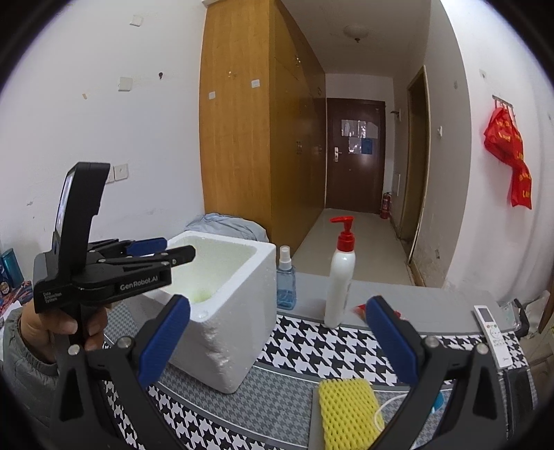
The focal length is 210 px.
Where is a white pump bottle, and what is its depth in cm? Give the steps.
Position in the image: (341, 277)
Endpoints: (329, 271), (353, 273)
Size in pixels = √((353 − 329)² + (273 − 271)²) = 24 px
Real size ≈ 3.8 cm
Depth = focal length × real size / size in pixels = 210 × 3.8 / 24 = 33.2 cm
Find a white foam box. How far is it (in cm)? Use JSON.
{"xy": [235, 312], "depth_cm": 21.5}
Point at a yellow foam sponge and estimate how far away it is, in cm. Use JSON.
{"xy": [348, 405], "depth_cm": 17.5}
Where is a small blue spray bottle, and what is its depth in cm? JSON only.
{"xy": [286, 280], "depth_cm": 38.9}
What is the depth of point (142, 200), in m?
1.080
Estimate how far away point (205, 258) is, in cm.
35.7
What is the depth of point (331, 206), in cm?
381.4
